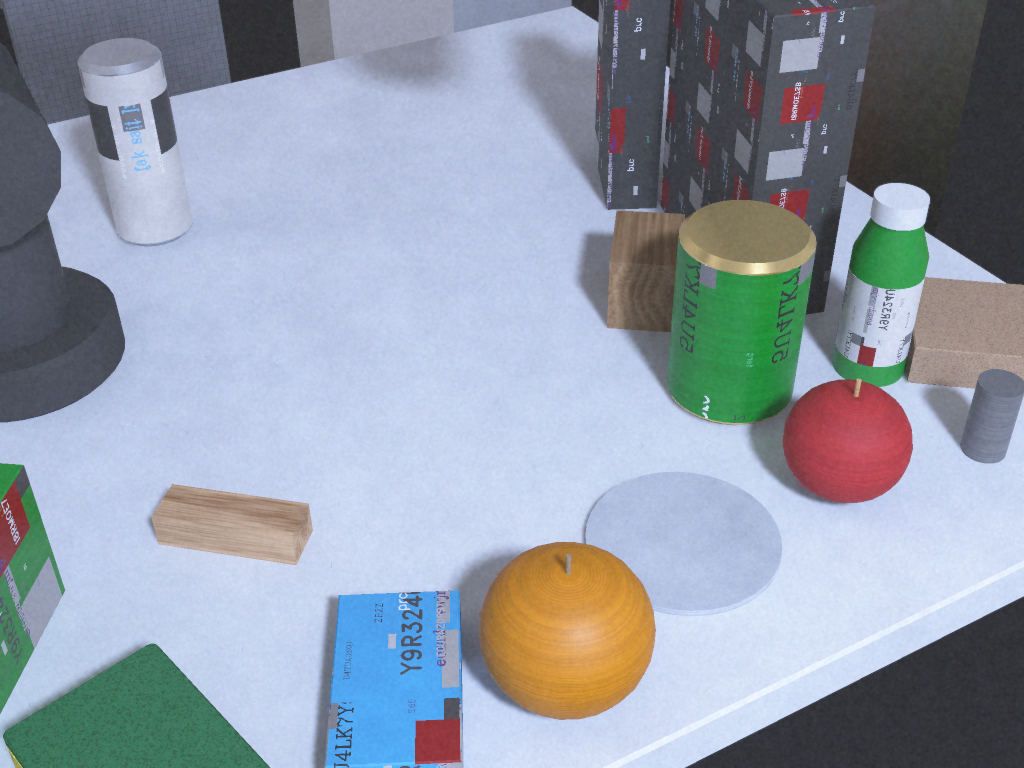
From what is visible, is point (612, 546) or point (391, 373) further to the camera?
point (391, 373)

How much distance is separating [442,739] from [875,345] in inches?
14.12

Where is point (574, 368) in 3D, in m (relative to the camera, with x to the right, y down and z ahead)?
(0.038, -0.009, 0.776)

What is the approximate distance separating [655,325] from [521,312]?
8.7 cm

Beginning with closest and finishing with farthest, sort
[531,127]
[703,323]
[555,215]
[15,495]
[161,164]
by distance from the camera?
[15,495]
[703,323]
[161,164]
[555,215]
[531,127]

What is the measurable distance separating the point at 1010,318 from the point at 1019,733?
112.4 centimetres

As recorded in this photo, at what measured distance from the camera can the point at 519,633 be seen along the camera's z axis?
53.4cm

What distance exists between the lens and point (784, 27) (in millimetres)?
689

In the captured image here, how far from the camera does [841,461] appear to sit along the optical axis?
2.107 feet

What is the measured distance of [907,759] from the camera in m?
1.667

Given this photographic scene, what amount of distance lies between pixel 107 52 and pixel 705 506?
1.591 feet

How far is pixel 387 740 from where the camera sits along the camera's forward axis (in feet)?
1.760

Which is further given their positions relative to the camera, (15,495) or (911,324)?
(911,324)

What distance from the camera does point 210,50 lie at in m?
2.893

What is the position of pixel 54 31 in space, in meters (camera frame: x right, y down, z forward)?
(-0.971, -0.748, 2.701)

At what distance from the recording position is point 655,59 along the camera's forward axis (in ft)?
2.802

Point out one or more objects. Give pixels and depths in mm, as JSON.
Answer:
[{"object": "coaster", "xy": [689, 541], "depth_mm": 653}, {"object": "bottle", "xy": [883, 287], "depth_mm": 715}]

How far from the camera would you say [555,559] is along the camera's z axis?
55.1cm
